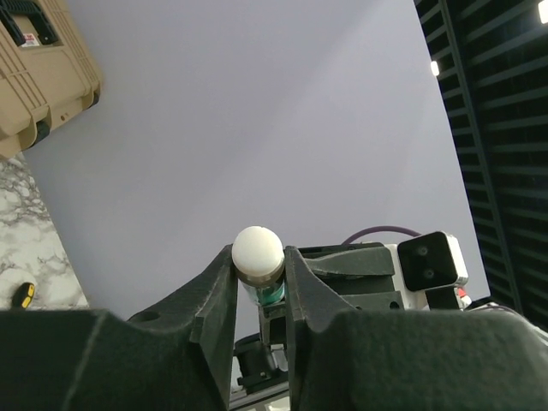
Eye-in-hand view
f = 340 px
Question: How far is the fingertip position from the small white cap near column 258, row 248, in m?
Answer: 0.020 metres

